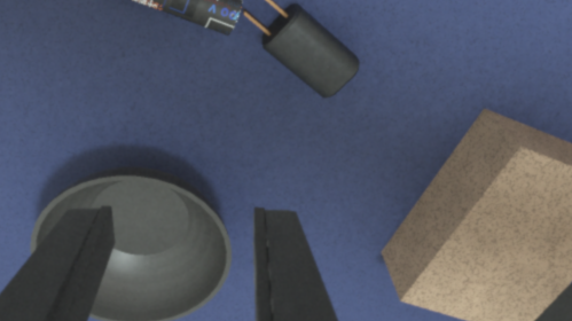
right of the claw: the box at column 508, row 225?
Yep

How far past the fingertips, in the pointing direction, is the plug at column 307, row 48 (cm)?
Around 17cm forward.

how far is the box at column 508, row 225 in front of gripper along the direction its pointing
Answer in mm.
Approximately 165mm.

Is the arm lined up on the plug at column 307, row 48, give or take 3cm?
Nope

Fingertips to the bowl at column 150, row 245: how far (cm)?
About 26cm from the bowl at column 150, row 245.

